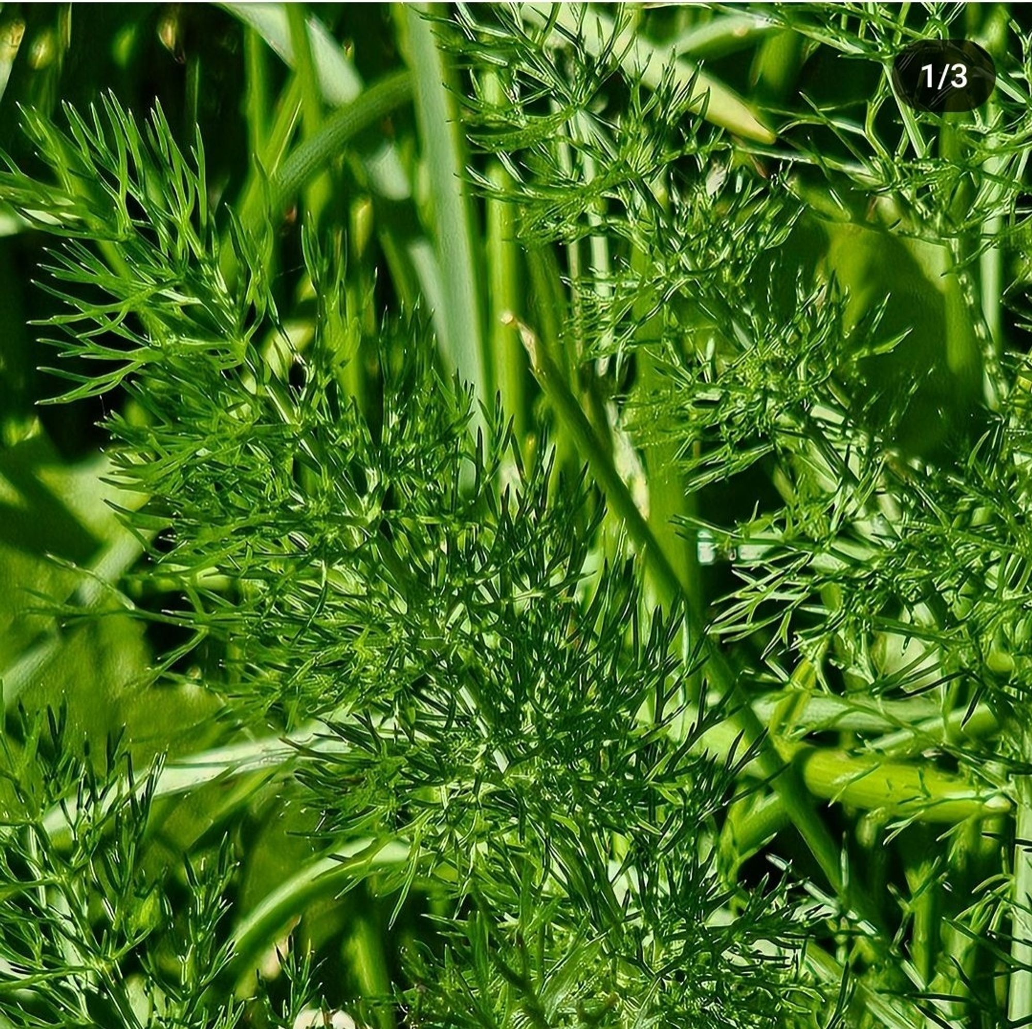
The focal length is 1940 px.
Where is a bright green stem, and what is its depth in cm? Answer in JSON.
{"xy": [692, 621], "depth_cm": 30.5}
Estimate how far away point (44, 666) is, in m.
0.389
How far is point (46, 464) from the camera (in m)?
0.400
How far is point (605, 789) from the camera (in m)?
0.275
